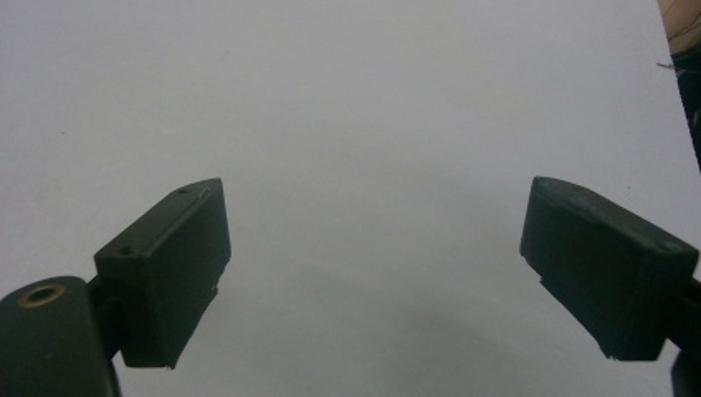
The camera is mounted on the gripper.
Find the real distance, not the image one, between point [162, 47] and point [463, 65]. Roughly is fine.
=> 16 centimeters.
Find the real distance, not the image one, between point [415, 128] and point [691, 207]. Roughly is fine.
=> 13 centimeters.
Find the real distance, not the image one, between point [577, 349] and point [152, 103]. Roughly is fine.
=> 20 centimeters.
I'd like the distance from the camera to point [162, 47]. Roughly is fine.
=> 18 centimeters.
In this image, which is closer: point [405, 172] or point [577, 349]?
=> Point [577, 349].
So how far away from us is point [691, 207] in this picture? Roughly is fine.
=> 16 centimeters.
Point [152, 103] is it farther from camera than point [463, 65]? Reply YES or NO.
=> NO.
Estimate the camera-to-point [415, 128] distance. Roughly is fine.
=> 17 centimeters.
